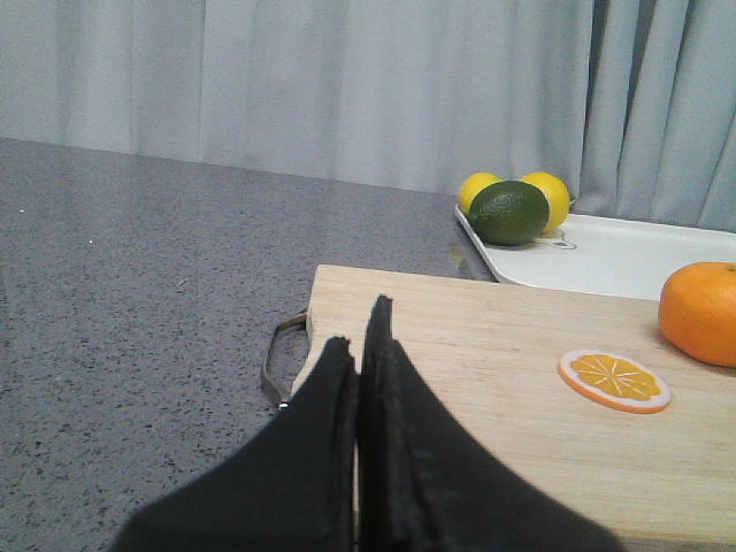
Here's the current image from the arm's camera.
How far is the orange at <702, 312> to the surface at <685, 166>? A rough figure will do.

52 centimeters

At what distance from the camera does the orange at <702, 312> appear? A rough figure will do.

33 centimeters

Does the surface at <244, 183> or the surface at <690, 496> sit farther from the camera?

The surface at <244, 183>

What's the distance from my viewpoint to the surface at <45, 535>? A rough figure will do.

19 centimeters

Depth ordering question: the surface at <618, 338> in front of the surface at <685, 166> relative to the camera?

Yes

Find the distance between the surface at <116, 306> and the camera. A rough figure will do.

35 centimeters

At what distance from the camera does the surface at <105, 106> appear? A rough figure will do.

73 centimeters

